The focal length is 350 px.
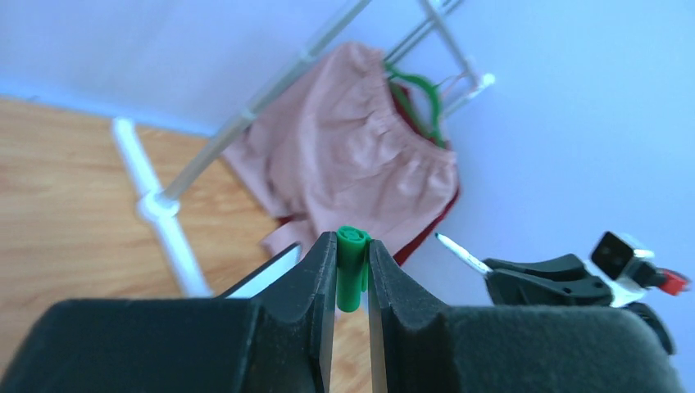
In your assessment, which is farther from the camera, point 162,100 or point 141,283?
point 162,100

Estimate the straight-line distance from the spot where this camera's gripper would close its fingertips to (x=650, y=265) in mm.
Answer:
350

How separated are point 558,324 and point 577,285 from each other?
37.3 cm

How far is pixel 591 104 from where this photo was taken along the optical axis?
711mm

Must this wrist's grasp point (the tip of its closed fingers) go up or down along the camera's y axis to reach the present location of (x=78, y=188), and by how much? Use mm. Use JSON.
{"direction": "up", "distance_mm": 36}

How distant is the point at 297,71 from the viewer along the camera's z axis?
46.2 centimetres

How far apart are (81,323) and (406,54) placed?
0.993 m

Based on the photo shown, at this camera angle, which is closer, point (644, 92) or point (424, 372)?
point (424, 372)

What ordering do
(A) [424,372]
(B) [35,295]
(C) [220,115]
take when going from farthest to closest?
(C) [220,115] > (B) [35,295] > (A) [424,372]

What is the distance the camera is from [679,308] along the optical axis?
2.081 feet

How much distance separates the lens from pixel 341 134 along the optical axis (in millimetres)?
765

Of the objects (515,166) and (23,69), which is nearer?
(23,69)

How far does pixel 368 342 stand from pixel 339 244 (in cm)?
75.7

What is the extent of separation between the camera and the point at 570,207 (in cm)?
73.0

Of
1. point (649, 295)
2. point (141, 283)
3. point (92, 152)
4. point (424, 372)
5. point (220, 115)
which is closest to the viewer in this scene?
point (424, 372)

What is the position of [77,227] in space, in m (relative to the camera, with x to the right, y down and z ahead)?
(-0.384, 0.038, 0.486)

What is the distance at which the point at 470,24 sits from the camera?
843mm

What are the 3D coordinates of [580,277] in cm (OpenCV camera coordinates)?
(23.5, 8.1, 36.3)

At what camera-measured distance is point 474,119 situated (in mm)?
835

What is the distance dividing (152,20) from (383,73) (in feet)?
1.376

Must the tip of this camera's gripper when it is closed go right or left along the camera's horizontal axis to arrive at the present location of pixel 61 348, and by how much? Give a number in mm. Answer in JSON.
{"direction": "left", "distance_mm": 25}

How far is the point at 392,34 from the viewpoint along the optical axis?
2.917 feet

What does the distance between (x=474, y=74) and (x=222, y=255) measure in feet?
2.014

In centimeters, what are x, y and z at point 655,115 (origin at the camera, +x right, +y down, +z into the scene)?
(56.7, -16.0, 65.7)

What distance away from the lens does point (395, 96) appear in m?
0.769

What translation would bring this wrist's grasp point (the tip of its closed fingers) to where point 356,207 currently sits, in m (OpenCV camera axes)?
(0.006, -0.002, 0.640)

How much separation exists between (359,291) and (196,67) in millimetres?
674
